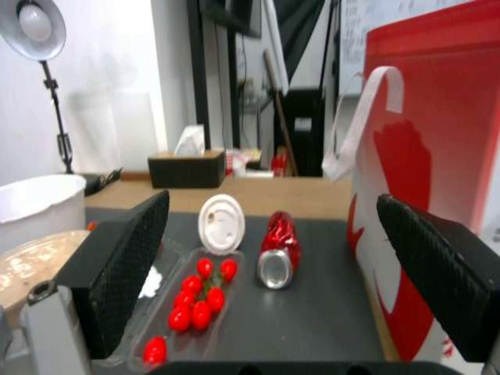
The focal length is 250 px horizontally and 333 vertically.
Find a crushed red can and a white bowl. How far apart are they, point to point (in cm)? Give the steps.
Crushed red can: pixel (280, 248), depth ≈ 43.9 cm
White bowl: pixel (34, 217), depth ≈ 47.9 cm
Offset in the image plane ≈ 46.6 cm
Depth offset = 47.9 - 43.9 = 4.0 cm
Distance = sqrt(offset in the image plane^2 + depth offset^2) = sqrt(46.6^2 + 4.0^2) = 46.8 cm
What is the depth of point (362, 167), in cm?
38.5
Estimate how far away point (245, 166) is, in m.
1.320
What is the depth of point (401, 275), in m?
0.285
